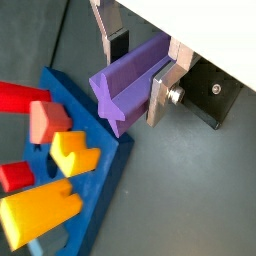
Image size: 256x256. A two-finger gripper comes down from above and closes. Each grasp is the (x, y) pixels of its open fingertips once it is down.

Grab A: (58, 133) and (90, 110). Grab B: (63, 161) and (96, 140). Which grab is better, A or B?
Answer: B

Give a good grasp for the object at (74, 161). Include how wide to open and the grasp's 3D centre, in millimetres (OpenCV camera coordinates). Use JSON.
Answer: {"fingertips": [[70, 117], [84, 189]], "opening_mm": 89, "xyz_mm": [-75, 27, 246]}

